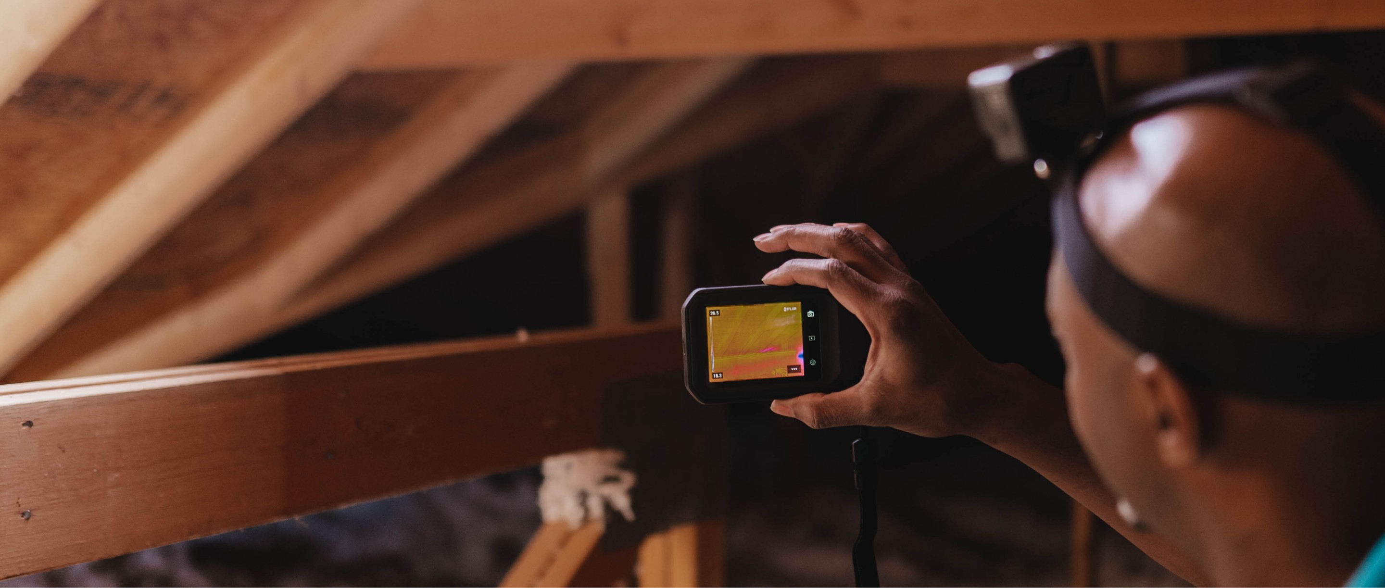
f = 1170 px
End to end, the thermal imaging camera at [769, 344] spans about 12.3 cm.
